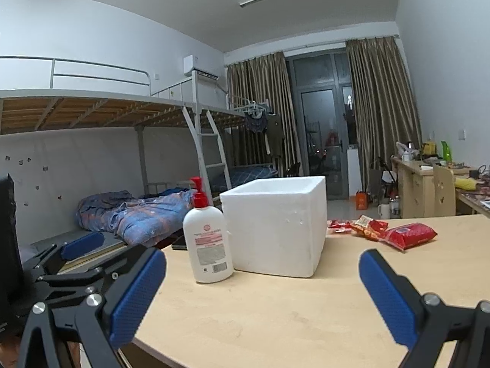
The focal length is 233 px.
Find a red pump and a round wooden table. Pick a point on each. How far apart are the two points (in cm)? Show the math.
Red pump: pixel (207, 237), depth ≈ 39.7 cm
Round wooden table: pixel (299, 323), depth ≈ 27.7 cm
Gap in the image plane ≈ 17.8 cm
Depth gap = 39.7 - 27.7 = 12.0 cm
Total distance = √(gap in the image plane² + depth gap²) = √(17.8² + 12.0²) = 21.5 cm
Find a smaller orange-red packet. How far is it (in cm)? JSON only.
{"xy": [369, 225], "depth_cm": 53.3}
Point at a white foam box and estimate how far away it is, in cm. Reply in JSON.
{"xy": [275, 225], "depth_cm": 39.7}
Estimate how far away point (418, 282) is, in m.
0.300
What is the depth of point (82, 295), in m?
0.098
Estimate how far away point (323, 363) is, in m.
0.196
